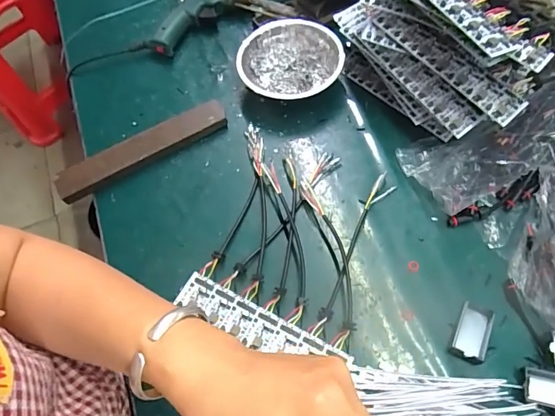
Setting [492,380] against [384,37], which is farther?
[384,37]

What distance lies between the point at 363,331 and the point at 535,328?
0.524 ft

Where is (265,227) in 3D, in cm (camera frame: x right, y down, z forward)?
(-1.2, 2.1, 44.2)

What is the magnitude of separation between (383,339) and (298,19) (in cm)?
40.5

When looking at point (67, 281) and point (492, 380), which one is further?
point (492, 380)

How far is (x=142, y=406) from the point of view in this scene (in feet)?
1.214

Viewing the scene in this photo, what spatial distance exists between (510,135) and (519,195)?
0.068 metres

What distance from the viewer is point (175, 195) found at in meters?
0.467

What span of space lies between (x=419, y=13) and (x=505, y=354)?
1.124 ft

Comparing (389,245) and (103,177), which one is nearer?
(389,245)

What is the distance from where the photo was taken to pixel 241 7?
57.1cm

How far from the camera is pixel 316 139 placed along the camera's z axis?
19.34 inches

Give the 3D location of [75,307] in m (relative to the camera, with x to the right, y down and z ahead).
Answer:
(-0.135, 0.067, 0.287)

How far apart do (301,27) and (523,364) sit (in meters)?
0.453

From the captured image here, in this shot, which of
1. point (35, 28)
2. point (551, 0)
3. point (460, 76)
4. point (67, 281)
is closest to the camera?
point (67, 281)

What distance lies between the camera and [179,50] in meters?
0.561

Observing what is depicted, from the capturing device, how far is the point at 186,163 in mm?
484

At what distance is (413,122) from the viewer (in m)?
0.467

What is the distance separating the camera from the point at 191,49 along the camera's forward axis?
1.845ft

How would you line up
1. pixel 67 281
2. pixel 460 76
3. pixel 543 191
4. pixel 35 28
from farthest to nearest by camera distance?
pixel 35 28 > pixel 460 76 > pixel 543 191 > pixel 67 281

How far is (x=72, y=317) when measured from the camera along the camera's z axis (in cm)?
28.8

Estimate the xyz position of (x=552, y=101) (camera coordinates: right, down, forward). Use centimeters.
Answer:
(29.5, -11.5, 41.7)
